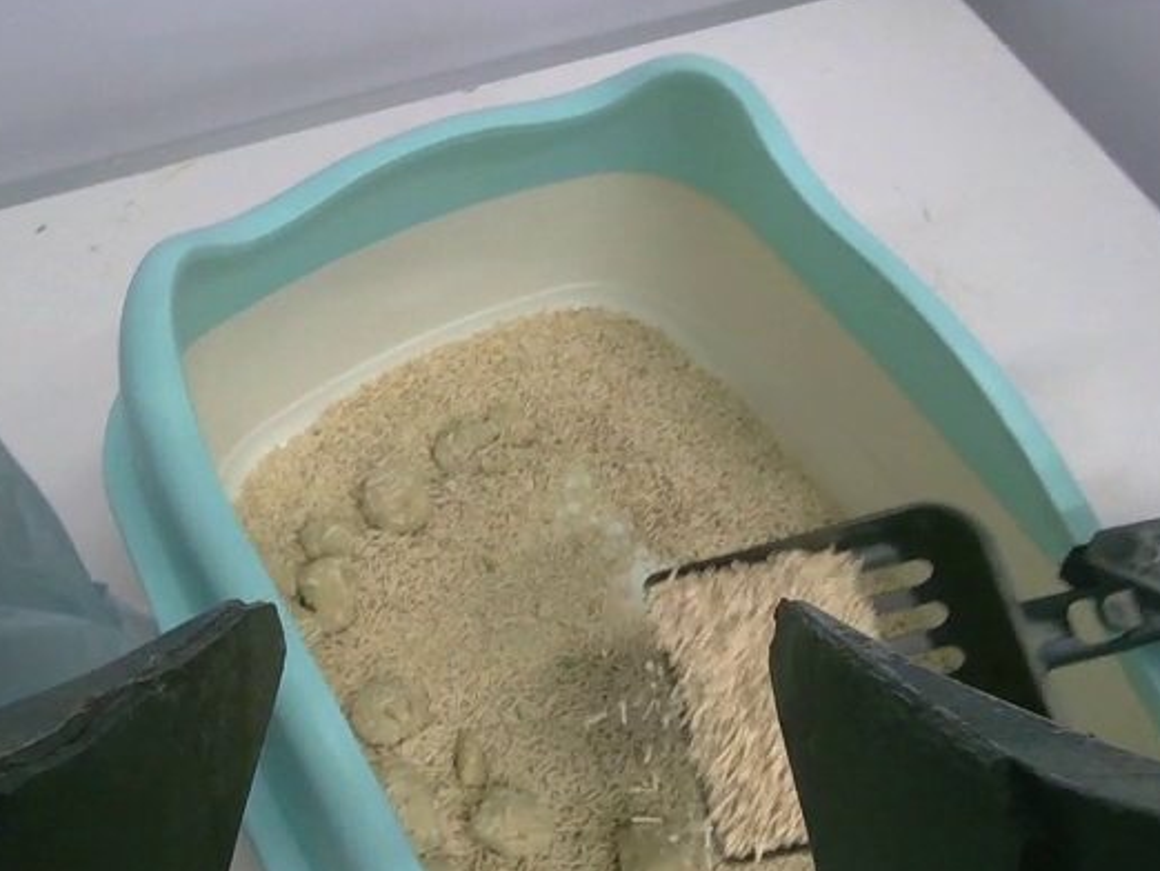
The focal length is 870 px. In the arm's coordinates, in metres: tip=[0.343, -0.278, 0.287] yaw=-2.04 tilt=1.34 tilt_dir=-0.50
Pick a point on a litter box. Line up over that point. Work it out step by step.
Litter box: at (647, 194)
Going straight down, the gripper lands at: (452, 812)
Error right in the picture: about 0.081 m
Error up in the picture: about 0.281 m
Picture right, in the arm's axes = (cos(yaw), sin(yaw)) = (cos(-2.04), sin(-2.04)) = (-0.452, -0.892)
Picture up, in the arm's axes = (-sin(yaw), cos(yaw)) = (0.892, -0.452)
Move = error right * picture right + error up * picture up = 0.081 * (-0.452, -0.892) + 0.281 * (0.892, -0.452) = (0.214, -0.199) m
Target = tip + move = (0.343, -0.278) + (0.214, -0.199) = (0.557, -0.477) m
Distance to move = sqrt(0.214^2 + (-0.199)^2) = 0.292 m
Lined up before moving (within 0.02 m)? 0.292 >= 0.02, so no
